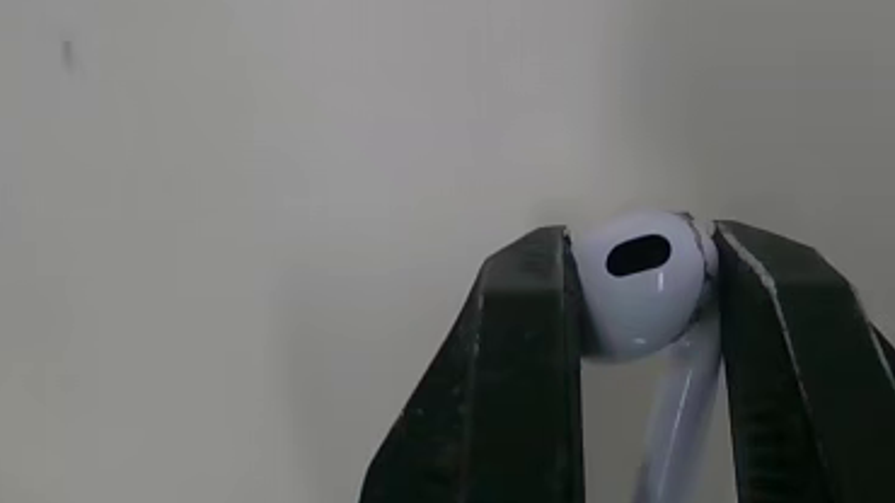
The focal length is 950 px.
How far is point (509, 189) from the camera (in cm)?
10.4
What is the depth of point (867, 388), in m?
0.07
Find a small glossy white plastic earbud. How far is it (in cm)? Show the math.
Location: (647, 267)
Opposite edges: (638, 213), (687, 501)
Apparent span = √((687 − 638)² + (501 − 213)²) = 292 px
True span ≈ 3.1 cm
Distance = focal length × true span ÷ apparent span = 950 × 3.1 ÷ 292 = 10.1 cm
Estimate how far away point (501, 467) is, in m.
0.07
